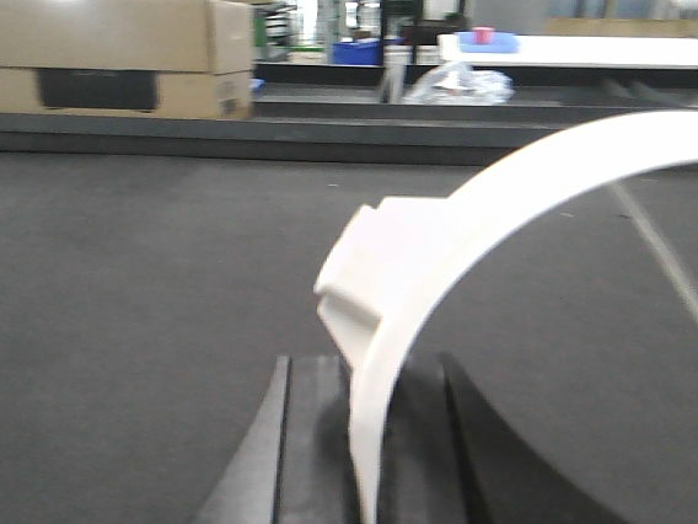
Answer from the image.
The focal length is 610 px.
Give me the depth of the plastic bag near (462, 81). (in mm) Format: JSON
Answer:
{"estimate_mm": 1716}
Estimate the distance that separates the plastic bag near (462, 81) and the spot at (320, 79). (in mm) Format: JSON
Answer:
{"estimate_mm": 468}
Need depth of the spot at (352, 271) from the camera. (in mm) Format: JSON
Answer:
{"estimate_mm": 99}
